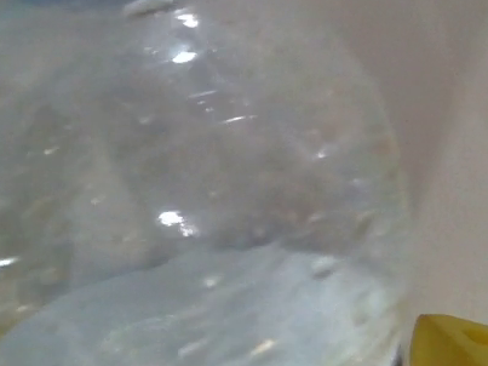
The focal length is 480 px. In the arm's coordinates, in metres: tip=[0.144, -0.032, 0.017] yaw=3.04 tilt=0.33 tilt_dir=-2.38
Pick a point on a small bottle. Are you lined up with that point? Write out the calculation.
Small bottle: pixel (149, 221)
Spot straight below the gripper: (229, 326)
Error right in the picture ≈ -0.016 m
Error up in the picture ≈ 0.035 m
Picture right, in the arm's axes = (cos(yaw), sin(yaw)) = (cos(3.04), sin(3.04)) = (-0.995, 0.101)
Picture up, in the arm's axes = (-sin(yaw), cos(yaw)) = (-0.101, -0.995)
Move = error right × picture right + error up × picture up = -0.016 × (-0.995, 0.101) + 0.035 × (-0.101, -0.995) = (0.012, -0.036) m
Goal = tip + move = (0.144, -0.032) + (0.012, -0.036) = (0.156, -0.068) m
Distance to move = √(0.012² + (-0.036)²) = 0.038 m
Lined up (within 0.02 m)? 0.038 ≥ 0.02, so no
